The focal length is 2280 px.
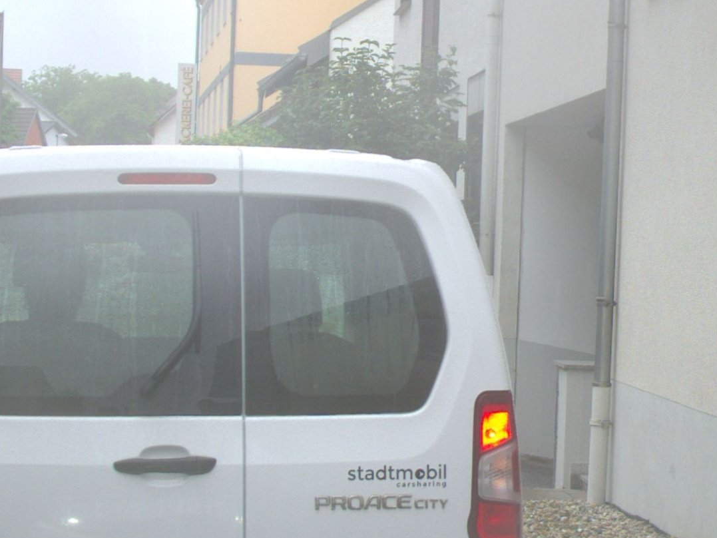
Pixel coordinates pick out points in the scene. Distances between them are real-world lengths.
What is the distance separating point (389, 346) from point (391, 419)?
7.1 inches

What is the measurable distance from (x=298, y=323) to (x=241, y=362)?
0.17 metres

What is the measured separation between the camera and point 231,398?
5546mm

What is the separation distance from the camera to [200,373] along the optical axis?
5545mm

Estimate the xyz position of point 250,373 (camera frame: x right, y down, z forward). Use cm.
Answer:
(-26, 25, 556)

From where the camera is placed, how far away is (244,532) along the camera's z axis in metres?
5.47

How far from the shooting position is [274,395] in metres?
5.54

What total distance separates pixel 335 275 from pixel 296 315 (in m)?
0.15

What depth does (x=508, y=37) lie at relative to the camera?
19908 mm

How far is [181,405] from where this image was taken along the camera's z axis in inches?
217

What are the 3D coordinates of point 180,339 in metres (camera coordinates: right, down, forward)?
(-0.43, 0.17, 5.50)

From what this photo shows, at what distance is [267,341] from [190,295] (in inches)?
8.6

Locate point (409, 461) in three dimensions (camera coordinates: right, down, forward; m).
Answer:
(0.12, 0.47, 5.57)

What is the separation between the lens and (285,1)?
5424 centimetres

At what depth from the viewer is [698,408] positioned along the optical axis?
12.0 metres

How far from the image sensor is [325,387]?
219 inches
